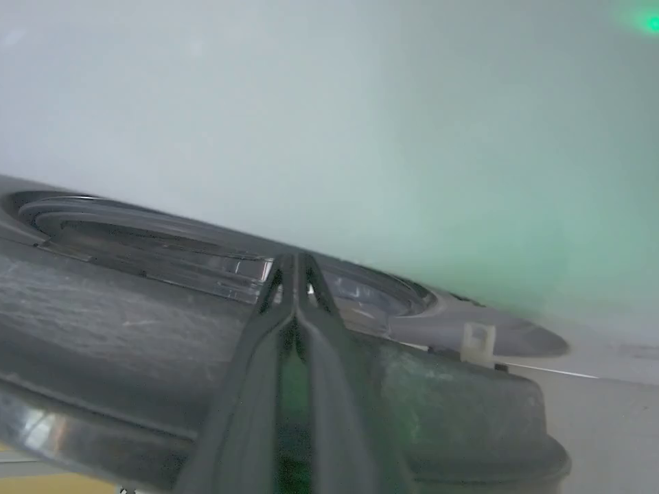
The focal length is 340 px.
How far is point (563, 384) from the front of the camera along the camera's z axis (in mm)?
524

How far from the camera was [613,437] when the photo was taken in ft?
1.562

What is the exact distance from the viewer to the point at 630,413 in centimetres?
47.5

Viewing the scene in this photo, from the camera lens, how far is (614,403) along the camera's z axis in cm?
48.7

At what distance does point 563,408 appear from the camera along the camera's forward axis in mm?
518

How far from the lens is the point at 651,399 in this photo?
46.7 centimetres

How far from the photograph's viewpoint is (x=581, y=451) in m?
0.491
